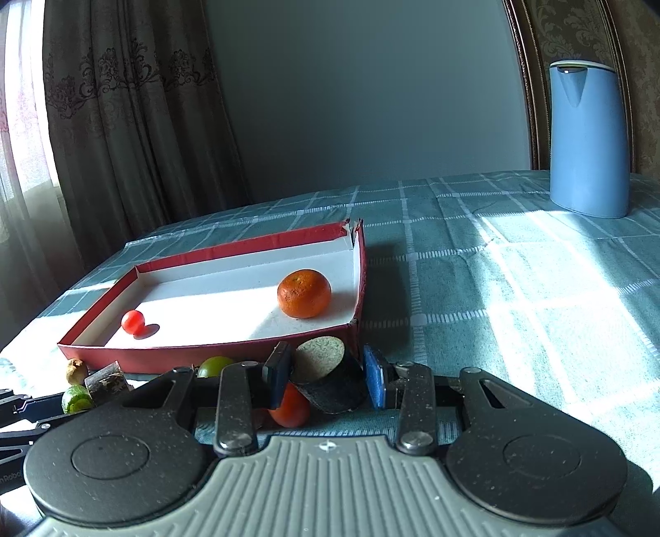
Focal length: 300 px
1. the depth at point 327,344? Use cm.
12.9 centimetres
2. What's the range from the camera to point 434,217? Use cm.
40.4 centimetres
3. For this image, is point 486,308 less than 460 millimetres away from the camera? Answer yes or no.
Yes
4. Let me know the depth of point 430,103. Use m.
0.922 metres
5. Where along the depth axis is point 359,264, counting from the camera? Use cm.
27.1 centimetres
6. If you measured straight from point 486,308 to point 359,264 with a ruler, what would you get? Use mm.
116 millimetres
